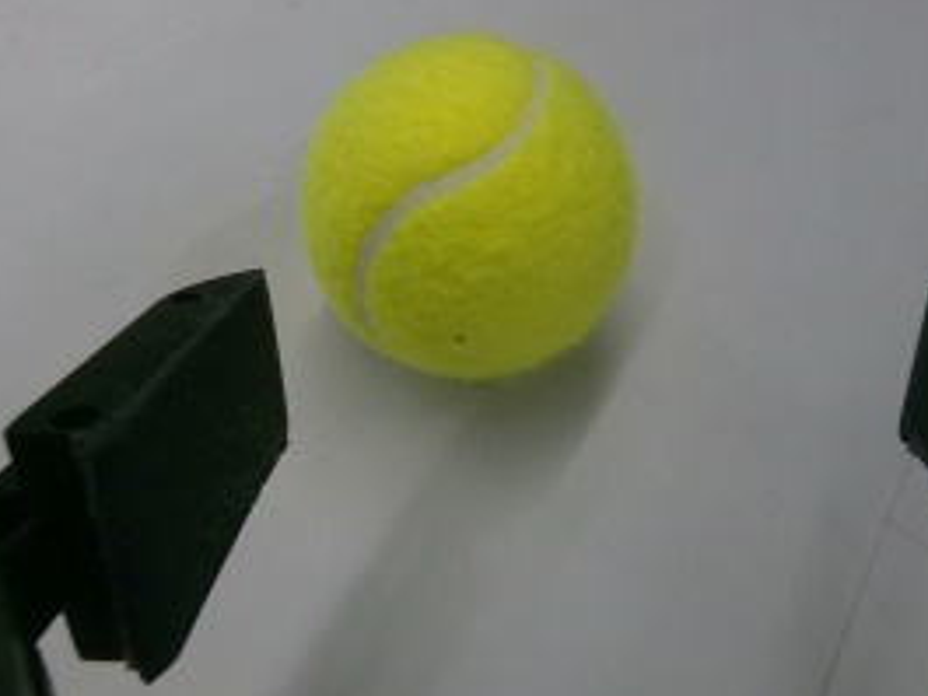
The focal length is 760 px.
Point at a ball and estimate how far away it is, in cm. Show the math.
Pixel: (471, 204)
Edge pixels: (469, 33), (469, 379)
Span in the image = 379 − 33 = 346 px
Real span ≈ 6.2 cm
Depth = focal length × real span / span in the image = 760 × 6.2 / 346 = 13.6 cm
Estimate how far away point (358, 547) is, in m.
0.151
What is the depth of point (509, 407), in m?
0.172
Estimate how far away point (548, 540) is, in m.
0.158
